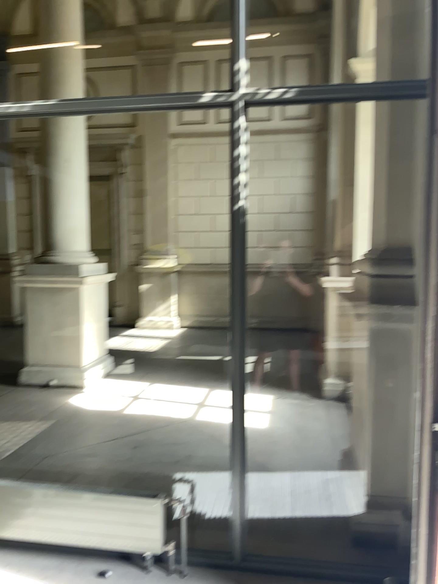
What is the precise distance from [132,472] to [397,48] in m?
3.22

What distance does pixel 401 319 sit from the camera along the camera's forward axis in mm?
2574

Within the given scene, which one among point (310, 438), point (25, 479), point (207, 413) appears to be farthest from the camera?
point (207, 413)

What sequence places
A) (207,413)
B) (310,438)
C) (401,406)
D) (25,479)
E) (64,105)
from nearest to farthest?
(64,105)
(401,406)
(25,479)
(310,438)
(207,413)

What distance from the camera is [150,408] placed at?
4789 mm

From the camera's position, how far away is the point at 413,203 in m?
2.52

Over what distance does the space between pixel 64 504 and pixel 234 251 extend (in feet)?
5.11

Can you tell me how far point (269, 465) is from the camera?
11.7 ft

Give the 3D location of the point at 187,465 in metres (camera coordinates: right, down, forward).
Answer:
(-0.23, 1.32, 3.56)

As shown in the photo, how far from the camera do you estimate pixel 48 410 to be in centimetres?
473

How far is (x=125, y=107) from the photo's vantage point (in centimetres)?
238

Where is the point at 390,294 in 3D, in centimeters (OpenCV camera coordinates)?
(94, 5, 265)

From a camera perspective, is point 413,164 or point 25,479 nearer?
point 413,164

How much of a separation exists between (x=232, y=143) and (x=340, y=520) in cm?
221

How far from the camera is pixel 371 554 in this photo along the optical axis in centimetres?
248

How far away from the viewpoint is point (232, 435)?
333 centimetres

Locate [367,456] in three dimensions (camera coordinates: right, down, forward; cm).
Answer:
(83, 94, 269)

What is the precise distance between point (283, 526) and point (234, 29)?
2647 mm

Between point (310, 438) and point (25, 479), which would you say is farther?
point (310, 438)

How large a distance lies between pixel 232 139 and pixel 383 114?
3.99 ft

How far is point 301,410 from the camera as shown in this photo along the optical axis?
16.0 ft

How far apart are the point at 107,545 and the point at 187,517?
56 cm
